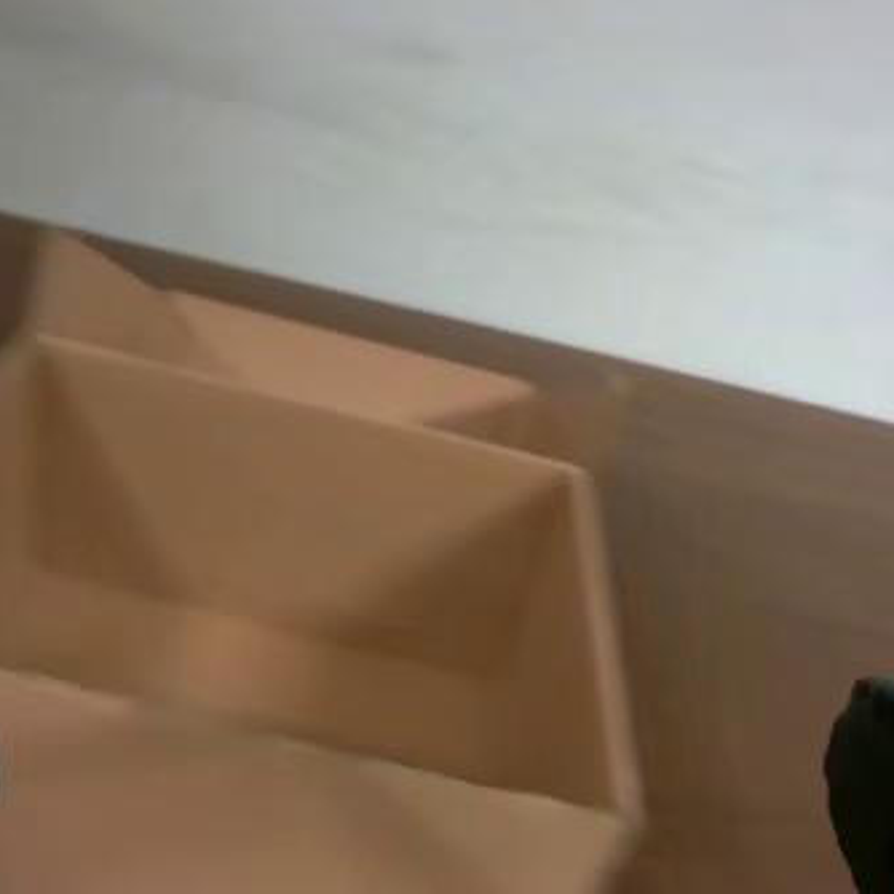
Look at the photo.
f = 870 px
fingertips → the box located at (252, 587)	9.4in.
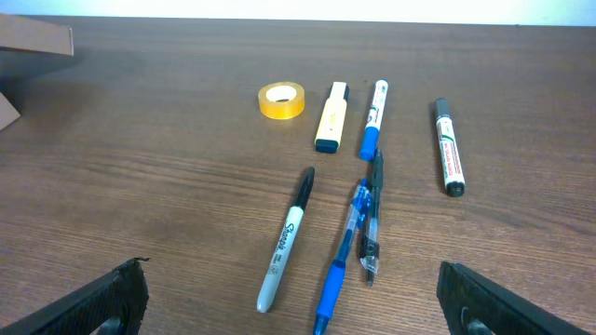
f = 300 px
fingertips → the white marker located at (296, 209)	6.4in.
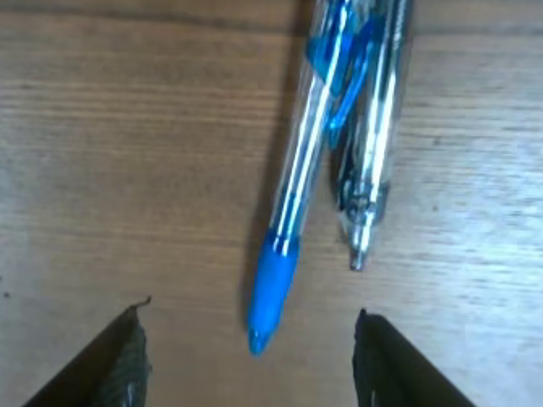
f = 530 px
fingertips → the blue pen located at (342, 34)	2.9in.
